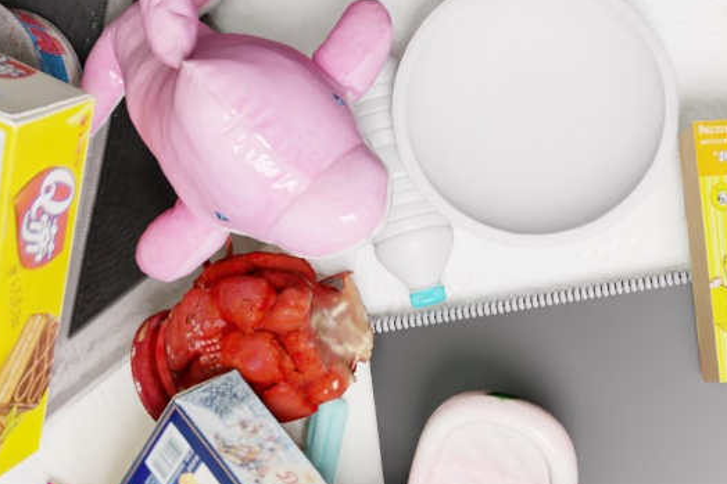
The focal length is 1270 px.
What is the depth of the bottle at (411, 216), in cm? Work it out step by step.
Endpoints: (366, 91), (436, 305)
Actual span ≈ 12.3 cm
Apparent span = √((436 − 366)² + (305 − 91)²) = 225 px
Distance = focal length × actual span / apparent span = 1270 × 12.3 / 225 = 69.4 cm
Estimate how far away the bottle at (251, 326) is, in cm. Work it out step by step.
Endpoints: (134, 335), (374, 335)
Actual span ≈ 12.7 cm
Apparent span = 374 − 134 = 240 px
Distance = focal length × actual span / apparent span = 1270 × 12.7 / 240 = 67.2 cm
